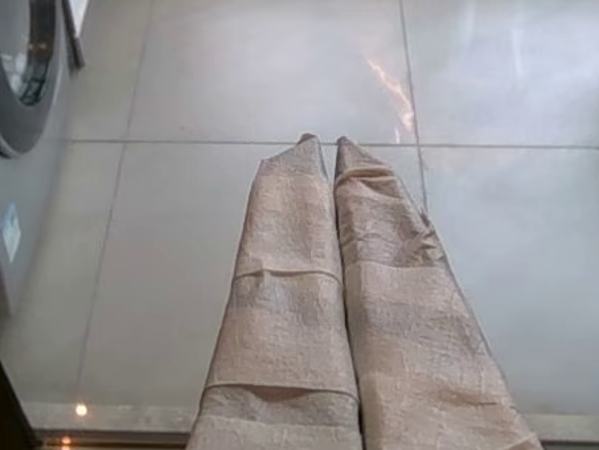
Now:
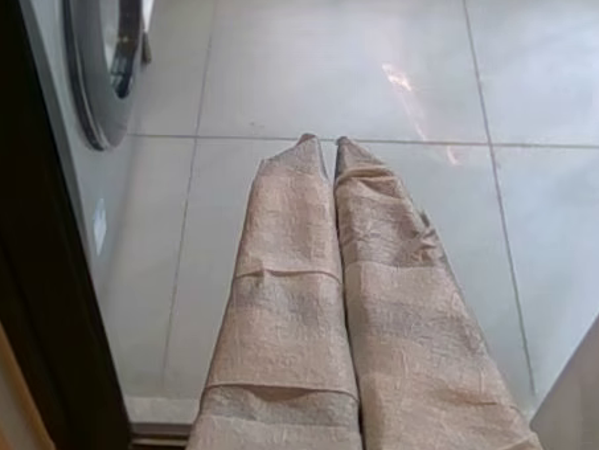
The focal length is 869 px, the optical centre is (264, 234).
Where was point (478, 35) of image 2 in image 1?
[413, 35]
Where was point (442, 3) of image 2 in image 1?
[378, 4]
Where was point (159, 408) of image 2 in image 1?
[72, 414]
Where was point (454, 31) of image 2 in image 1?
[388, 32]
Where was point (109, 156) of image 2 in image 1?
[23, 163]
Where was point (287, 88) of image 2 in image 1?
[218, 91]
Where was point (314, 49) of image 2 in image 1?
[247, 52]
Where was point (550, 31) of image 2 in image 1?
[485, 31]
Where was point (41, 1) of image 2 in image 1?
out of view
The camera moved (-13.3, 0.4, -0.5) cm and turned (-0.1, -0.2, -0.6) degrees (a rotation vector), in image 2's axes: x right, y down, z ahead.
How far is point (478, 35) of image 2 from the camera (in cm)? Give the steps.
In image 1: (413, 35)
Lens distortion: small
Without the rotation = (413, 35) rotated by (0.1, 0.2, 0.6) degrees = (418, 35)
Disparity in x = 418 - 478 = -60 px
Pixels from centre = 418 - 264 = 154 px
Depth = (focal length * move right - pixels from centre * move ahead) / disparity = (869 * (-13.3) - 154 * (-0.5)) / (-60) = (-11557.7 - (-77)) / (-60) = -11480.7 / (-60) = 191.3 cm
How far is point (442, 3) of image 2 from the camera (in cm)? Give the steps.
In image 1: (378, 4)
Lens distortion: small
Without the rotation = (378, 4) rotated by (0.1, 0.2, 0.6) degrees = (384, 3)
Disparity in x = 384 - 442 = -58 px
Pixels from centre = 384 - 264 = 120 px
Depth = (focal length * move right - pixels from centre * move ahead) / disparity = (869 * (-13.3) - 120 * (-0.5)) / (-58) = (-11557.7 - (-60)) / (-58) = -11497.7 / (-58) = 198.2 cm
